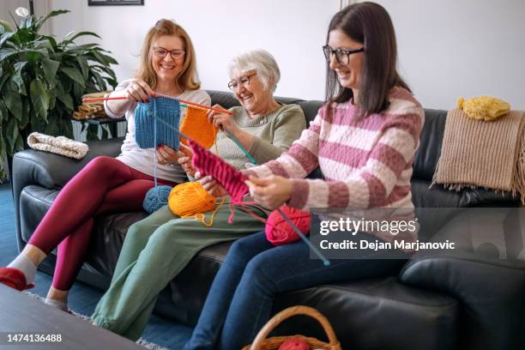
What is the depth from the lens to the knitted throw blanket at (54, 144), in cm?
219.5
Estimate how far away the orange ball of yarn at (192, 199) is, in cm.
178.2
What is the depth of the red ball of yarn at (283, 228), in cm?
147.0
